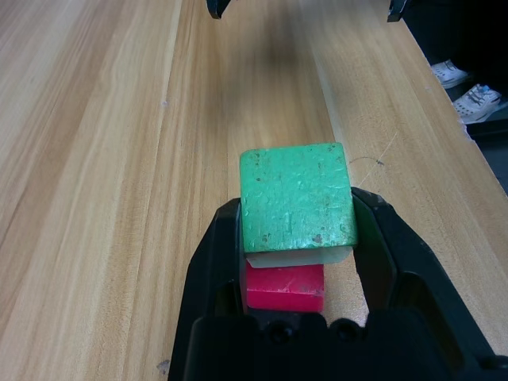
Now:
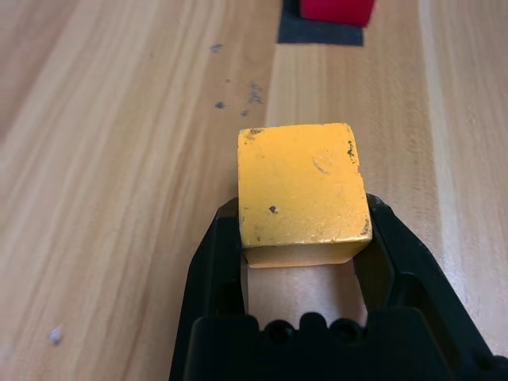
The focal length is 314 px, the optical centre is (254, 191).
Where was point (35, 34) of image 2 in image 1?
out of view
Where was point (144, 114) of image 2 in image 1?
out of view
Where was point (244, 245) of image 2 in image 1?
on the gripper
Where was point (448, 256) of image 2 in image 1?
out of view
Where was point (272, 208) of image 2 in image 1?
moved
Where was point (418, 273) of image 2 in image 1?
on the gripper
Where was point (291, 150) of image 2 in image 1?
moved
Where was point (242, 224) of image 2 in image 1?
moved
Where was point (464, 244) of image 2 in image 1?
out of view
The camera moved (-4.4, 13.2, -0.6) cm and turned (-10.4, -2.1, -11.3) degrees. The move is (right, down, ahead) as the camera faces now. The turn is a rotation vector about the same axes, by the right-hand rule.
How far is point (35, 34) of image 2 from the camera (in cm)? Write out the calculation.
Match in image 1: out of view, so can't triangulate
Depth ~ 20.6 cm
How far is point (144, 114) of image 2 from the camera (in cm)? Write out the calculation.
Match in image 1: out of view, so can't triangulate
Depth ~ 17.3 cm
